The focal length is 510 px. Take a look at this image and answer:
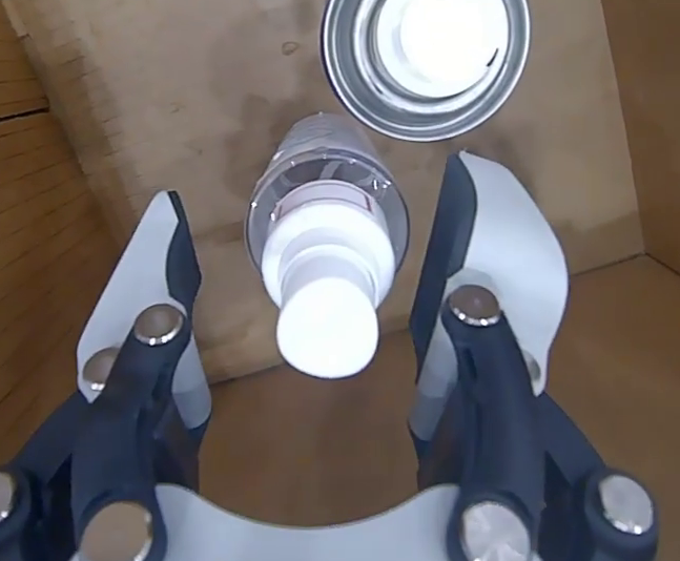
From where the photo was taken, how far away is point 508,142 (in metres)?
0.21

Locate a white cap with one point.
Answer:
[326,236]

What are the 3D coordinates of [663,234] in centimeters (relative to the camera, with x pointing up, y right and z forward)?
(1.7, 13.7, 21.2)

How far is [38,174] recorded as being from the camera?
193 millimetres

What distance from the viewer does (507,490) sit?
0.250ft

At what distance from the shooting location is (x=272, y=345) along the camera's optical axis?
0.850 feet

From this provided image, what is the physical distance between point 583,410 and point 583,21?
5.77 inches

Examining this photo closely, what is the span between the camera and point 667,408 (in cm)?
17.2

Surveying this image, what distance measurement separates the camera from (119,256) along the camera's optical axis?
0.24 meters

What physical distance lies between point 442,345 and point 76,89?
197 mm

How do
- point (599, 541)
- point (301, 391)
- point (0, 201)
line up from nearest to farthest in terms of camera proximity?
1. point (599, 541)
2. point (0, 201)
3. point (301, 391)

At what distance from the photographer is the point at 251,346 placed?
260 mm

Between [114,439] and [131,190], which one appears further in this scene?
[131,190]

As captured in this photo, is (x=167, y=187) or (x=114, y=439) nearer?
(x=114, y=439)

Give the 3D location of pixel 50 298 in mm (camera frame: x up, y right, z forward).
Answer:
(-8, -105, 190)

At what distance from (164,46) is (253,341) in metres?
0.14

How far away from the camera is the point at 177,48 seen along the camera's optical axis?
0.643 feet

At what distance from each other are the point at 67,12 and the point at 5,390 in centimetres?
14.3
